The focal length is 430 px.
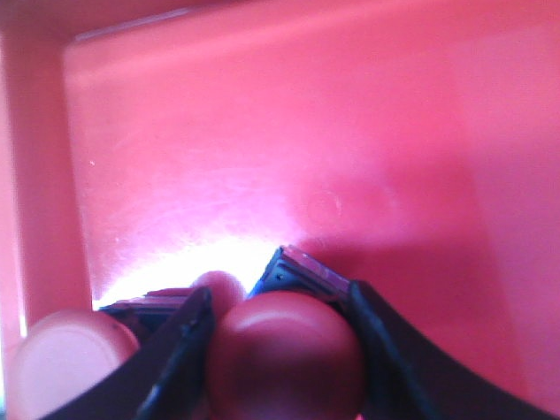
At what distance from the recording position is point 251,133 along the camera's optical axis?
7.75 inches

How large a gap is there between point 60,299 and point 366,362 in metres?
0.144

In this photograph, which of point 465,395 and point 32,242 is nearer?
point 465,395

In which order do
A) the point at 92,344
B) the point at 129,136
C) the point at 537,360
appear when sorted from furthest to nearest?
the point at 129,136 → the point at 537,360 → the point at 92,344

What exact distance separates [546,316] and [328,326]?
0.419 ft

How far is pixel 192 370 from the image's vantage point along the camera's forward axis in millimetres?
86

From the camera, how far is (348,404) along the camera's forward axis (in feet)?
0.295

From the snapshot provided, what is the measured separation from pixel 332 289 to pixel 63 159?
0.489 feet

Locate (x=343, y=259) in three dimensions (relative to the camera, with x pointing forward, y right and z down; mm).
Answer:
(187, 27, 21)

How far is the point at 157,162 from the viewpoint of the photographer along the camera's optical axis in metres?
0.201

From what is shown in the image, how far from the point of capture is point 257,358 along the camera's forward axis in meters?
0.091

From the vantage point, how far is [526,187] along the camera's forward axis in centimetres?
18.2

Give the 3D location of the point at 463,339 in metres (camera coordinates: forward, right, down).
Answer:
(0.179, 0.074, 0.052)

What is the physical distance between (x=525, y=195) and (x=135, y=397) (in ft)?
0.561

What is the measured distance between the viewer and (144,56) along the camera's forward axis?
20.7cm

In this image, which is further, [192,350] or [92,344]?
[92,344]

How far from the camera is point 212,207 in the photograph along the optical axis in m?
0.196

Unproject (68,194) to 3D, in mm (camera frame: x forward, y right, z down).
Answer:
(201, -97, -7)

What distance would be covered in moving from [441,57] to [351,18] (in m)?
0.044

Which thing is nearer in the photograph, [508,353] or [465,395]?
[465,395]

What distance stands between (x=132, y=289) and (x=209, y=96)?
9.4 cm

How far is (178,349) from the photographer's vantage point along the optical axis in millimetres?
83

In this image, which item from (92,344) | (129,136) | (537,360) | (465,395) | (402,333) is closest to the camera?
(465,395)
